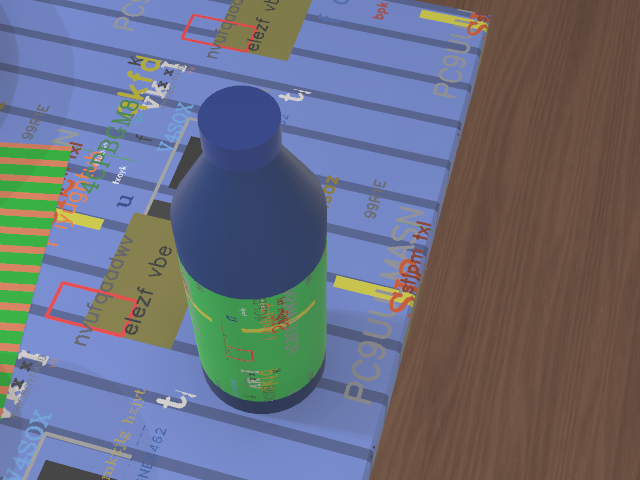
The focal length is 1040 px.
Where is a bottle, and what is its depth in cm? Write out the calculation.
Position in the image: (253, 256)
Endpoints: (176, 249), (326, 249)
Apparent size = 326 - 176 = 150 px
Physical size ≈ 6.1 cm
Depth = focal length · physical size / apparent size = 1040 · 6.1 / 150 = 42.3 cm
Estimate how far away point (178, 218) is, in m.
0.410
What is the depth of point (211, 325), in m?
0.448
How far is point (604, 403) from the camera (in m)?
1.452
